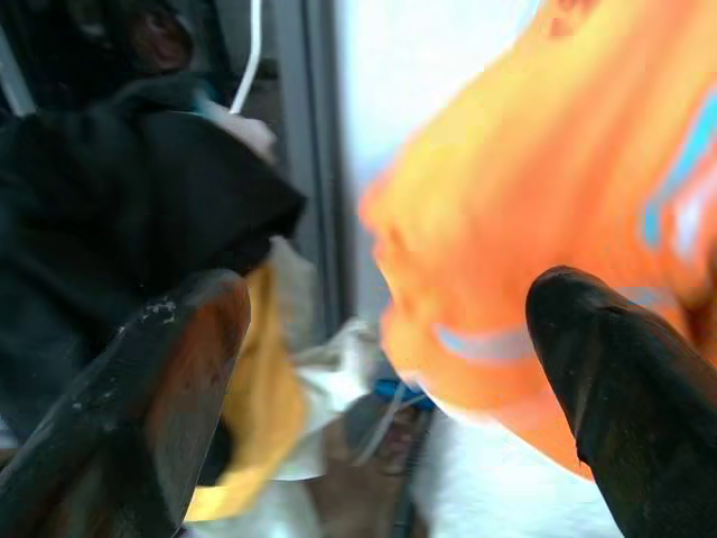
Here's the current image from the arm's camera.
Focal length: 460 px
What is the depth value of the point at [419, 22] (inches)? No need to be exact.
About 28 inches from the camera.
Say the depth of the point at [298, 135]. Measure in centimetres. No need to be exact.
I'd estimate 80 centimetres.
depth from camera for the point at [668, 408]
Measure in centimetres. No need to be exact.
Estimated at 6 centimetres.
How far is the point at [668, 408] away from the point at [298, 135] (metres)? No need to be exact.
I'd say 0.80 metres.
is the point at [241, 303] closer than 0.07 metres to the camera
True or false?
false
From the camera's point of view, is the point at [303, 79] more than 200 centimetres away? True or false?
false
